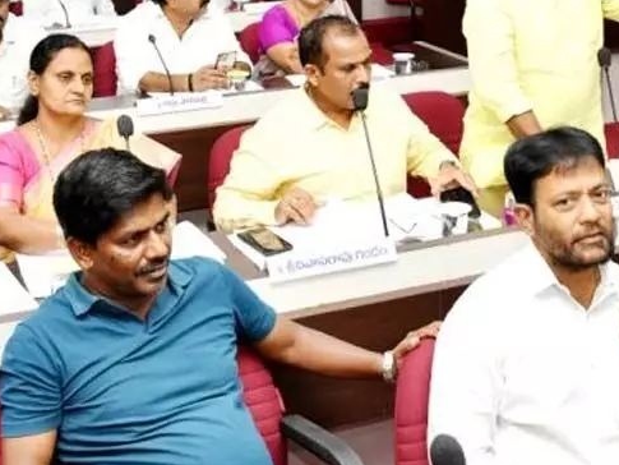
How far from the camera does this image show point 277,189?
3393mm

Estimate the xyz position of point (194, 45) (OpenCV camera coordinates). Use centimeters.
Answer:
(-43, -71, 515)

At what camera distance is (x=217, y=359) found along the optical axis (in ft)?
7.88

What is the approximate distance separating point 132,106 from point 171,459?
91.6 inches

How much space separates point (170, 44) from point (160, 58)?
5.4 inches

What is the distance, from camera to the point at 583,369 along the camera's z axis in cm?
232

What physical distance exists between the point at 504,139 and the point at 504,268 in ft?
4.02

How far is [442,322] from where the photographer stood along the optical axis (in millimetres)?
2506

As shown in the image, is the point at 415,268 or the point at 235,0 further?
the point at 235,0

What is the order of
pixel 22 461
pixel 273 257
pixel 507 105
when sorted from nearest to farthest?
pixel 22 461
pixel 273 257
pixel 507 105

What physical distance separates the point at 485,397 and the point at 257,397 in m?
0.48

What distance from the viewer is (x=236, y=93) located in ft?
15.1

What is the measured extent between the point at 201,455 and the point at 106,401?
0.59 ft

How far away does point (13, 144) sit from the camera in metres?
3.43

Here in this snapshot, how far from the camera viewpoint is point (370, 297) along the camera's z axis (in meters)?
2.82

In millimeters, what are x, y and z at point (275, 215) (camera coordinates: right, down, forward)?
(-81, -42, 3272)

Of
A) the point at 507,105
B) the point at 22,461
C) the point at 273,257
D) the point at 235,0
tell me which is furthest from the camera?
the point at 235,0

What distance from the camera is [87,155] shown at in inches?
94.2

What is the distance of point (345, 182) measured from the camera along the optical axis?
3.42 meters

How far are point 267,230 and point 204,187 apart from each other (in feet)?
5.02

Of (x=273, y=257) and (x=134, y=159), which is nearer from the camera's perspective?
(x=134, y=159)

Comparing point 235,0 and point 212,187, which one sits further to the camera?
point 235,0

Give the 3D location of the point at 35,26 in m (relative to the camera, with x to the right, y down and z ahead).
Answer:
(-1.01, -0.76, 5.07)
